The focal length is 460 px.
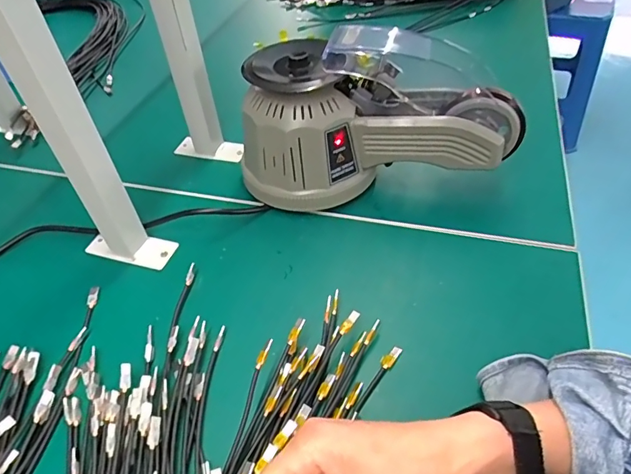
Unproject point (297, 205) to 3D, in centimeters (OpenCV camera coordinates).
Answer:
(-2.0, -3.6, 51.6)

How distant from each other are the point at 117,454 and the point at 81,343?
0.122 metres

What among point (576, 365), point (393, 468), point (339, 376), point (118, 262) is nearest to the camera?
point (393, 468)

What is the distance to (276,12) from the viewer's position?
1003 millimetres

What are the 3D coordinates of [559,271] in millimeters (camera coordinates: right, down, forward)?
(242, 34, 452)

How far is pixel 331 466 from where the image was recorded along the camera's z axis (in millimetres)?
230

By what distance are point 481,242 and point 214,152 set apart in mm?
362

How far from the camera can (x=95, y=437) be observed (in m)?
0.348

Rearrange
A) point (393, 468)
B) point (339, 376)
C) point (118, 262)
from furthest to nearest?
point (118, 262)
point (339, 376)
point (393, 468)

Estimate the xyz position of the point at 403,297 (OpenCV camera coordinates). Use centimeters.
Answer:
(8.4, 5.8, 43.6)

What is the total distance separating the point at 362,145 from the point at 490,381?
10.32 inches

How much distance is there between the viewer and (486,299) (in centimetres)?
44.9

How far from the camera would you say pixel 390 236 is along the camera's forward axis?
1.624ft

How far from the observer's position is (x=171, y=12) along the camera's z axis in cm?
48.0

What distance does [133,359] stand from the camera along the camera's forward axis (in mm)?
400

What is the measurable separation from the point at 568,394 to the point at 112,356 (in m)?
0.358

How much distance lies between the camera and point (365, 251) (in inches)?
18.93

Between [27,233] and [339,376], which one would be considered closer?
[339,376]

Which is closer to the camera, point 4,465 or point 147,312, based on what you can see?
point 4,465

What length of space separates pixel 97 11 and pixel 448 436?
1102mm

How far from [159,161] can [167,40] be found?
167 millimetres

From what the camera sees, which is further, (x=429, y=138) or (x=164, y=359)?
(x=429, y=138)

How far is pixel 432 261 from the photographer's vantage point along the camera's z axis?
1.540ft
